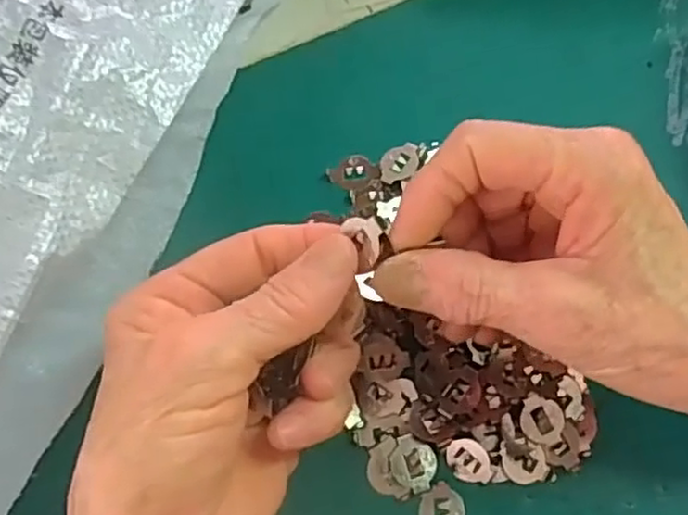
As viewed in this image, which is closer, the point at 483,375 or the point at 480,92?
the point at 483,375

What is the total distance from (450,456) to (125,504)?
0.120 metres

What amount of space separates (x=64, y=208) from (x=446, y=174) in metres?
0.131

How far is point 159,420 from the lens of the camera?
18.8 centimetres

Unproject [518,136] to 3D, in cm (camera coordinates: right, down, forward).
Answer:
(5.2, -3.6, 19.7)

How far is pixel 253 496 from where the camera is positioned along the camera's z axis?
0.694ft

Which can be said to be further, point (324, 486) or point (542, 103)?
point (542, 103)

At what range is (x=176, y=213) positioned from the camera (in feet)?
0.997

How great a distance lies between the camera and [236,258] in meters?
0.232

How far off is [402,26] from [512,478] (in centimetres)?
20.6

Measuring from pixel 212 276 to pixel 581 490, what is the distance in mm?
154

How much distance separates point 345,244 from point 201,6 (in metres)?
0.122

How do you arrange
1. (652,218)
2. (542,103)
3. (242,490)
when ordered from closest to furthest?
(652,218) → (242,490) → (542,103)

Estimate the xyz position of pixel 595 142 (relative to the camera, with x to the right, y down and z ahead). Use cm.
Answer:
(7.3, -3.3, 19.0)

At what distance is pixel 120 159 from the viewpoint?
0.848ft

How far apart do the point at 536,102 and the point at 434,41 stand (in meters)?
0.056

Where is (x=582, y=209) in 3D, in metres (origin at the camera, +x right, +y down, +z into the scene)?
(0.069, -0.014, 0.191)

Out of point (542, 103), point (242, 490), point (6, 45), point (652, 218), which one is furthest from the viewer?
point (542, 103)

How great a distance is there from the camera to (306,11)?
33.0cm

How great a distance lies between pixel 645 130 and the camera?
293 mm

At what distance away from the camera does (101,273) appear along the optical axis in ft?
0.977

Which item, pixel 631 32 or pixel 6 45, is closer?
pixel 6 45

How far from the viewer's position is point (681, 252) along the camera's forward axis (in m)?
0.187
